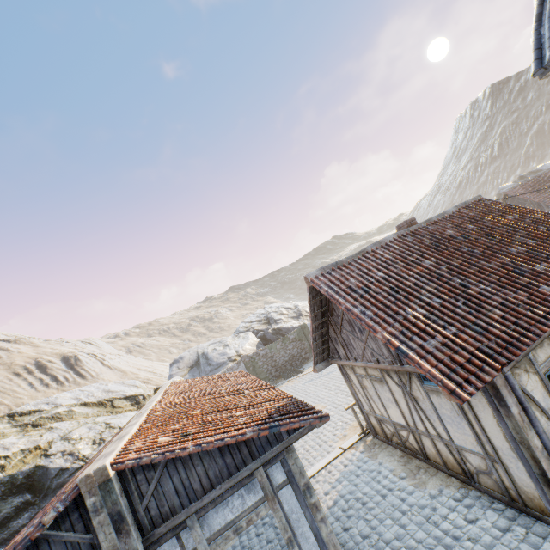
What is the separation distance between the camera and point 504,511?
549cm

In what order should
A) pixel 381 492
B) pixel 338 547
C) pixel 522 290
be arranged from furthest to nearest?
pixel 381 492 > pixel 522 290 > pixel 338 547

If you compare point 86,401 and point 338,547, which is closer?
point 338,547

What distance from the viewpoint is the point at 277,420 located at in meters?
5.98

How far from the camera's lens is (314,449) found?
1089 cm

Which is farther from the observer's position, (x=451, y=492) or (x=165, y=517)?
(x=451, y=492)

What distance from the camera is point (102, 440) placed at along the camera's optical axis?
14.9 m

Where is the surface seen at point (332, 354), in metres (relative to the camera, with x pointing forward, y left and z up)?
(9.66, -2.01, -2.79)

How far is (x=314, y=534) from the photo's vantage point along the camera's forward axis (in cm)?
539

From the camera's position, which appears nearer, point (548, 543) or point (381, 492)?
point (548, 543)

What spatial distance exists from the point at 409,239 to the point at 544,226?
12.4 ft

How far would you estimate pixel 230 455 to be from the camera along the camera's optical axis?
210 inches

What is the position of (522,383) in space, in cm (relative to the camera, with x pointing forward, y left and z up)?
(488, -438, -193)

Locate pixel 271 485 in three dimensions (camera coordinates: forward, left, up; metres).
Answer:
(5.40, 0.08, -4.14)

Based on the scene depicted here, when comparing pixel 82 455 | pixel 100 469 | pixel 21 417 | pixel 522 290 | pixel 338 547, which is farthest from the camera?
pixel 21 417

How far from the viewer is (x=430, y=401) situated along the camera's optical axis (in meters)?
6.39

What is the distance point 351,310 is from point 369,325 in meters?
0.57

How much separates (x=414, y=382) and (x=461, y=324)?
2.00 m

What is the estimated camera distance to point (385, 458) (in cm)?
852

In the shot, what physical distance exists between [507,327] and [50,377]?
50.5 metres

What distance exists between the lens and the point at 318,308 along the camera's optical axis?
8328 mm

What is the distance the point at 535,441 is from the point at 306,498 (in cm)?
424

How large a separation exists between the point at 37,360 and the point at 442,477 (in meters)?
53.1
